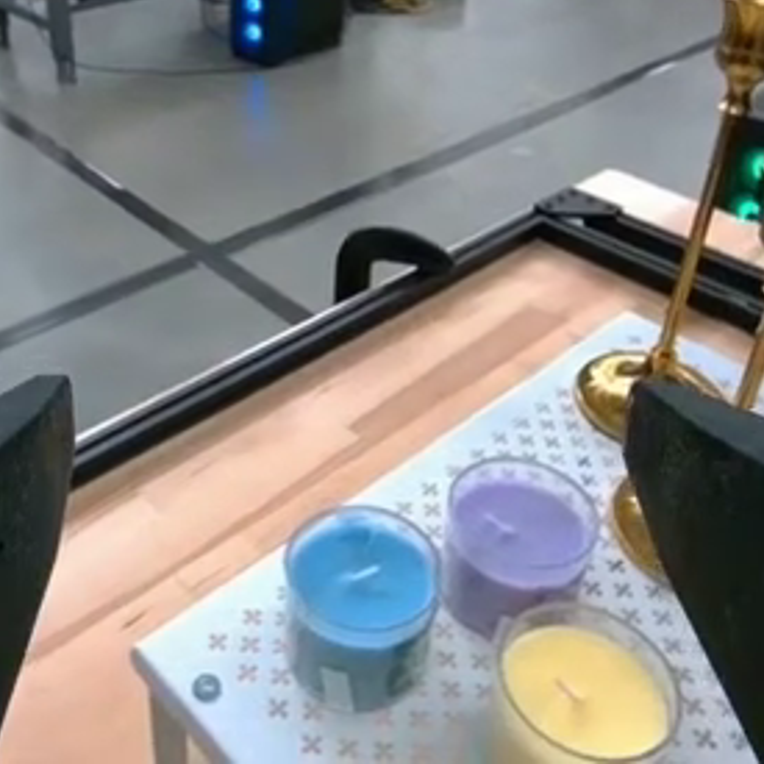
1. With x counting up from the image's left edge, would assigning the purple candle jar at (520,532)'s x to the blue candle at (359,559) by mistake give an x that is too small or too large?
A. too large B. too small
A. too large
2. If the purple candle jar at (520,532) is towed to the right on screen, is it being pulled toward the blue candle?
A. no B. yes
A. no
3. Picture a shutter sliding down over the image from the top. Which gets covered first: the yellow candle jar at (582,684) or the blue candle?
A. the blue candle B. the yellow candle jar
A. the blue candle
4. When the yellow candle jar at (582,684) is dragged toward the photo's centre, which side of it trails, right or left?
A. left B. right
B. right
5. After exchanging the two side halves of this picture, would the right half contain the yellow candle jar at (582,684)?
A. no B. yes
A. no
